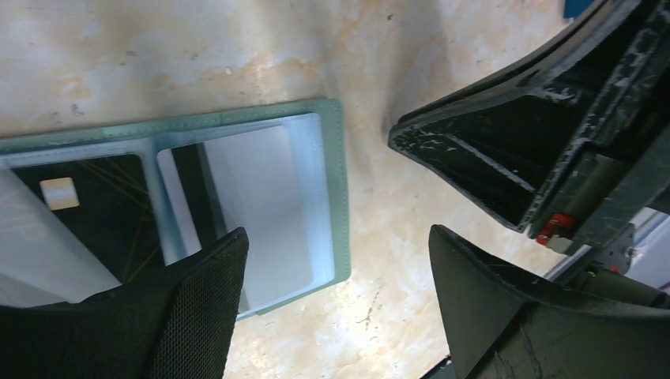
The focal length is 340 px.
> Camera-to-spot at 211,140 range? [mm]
148 millimeters.
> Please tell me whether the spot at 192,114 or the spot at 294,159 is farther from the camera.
The spot at 294,159.
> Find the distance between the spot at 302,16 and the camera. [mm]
154 millimeters.
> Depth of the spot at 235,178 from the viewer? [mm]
158 millimeters.
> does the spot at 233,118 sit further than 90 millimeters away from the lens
Yes.
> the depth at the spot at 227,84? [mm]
146 millimeters.
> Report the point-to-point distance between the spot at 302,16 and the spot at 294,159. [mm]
66 millimeters.
